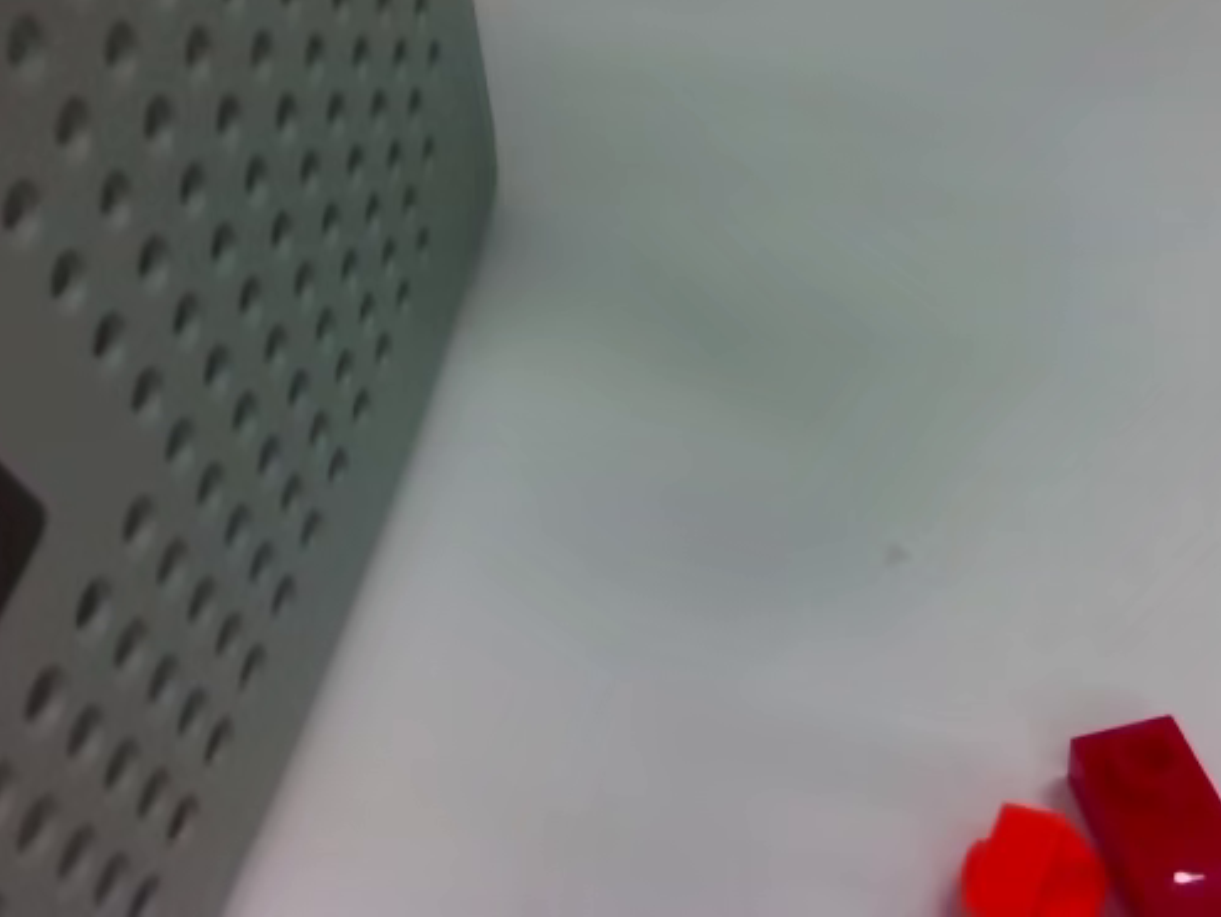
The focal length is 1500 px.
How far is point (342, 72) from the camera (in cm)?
19.4
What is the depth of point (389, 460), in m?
0.23
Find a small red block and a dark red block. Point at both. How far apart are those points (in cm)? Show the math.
Small red block: at (1031, 876), depth ≈ 19.8 cm
Dark red block: at (1175, 819), depth ≈ 20.1 cm
Gap across the image ≈ 2.1 cm
Depth gap = 20.1 - 19.8 = 0.3 cm
Distance = √(gap across the image² + depth gap²) = √(2.1² + 0.3²) = 2.1 cm
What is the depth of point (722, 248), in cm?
27.7
